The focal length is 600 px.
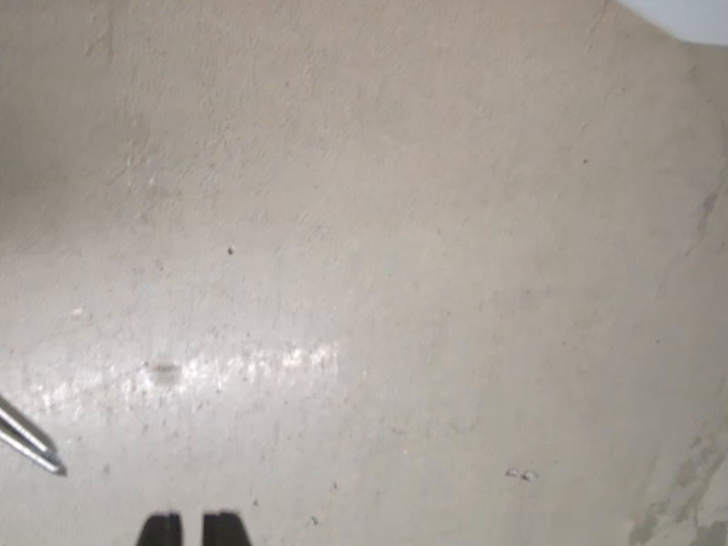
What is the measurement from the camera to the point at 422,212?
7.98 inches

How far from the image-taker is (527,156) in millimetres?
220

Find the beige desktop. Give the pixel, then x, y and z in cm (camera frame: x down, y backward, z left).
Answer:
[296, 147], at (-3.4, -17.3, 2.0)

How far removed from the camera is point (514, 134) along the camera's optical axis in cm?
21.4

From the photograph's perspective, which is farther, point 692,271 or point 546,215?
point 692,271

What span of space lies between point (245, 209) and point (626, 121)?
5.70 inches

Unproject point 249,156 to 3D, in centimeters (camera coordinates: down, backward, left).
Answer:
(-3.1, -16.5, 3.2)

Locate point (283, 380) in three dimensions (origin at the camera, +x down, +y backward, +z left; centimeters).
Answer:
(3.1, -19.1, 2.6)

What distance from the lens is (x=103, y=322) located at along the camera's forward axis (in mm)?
155

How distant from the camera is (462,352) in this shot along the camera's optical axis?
0.226 meters

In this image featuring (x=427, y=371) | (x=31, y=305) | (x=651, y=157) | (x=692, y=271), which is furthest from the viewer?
(x=692, y=271)

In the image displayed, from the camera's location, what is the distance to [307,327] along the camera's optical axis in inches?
7.50

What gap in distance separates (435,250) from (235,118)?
81 mm

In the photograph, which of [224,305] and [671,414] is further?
[671,414]

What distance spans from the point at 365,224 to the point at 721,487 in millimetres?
222

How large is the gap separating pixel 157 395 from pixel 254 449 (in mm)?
37

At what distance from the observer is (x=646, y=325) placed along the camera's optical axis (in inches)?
10.73

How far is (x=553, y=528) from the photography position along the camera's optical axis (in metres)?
0.275
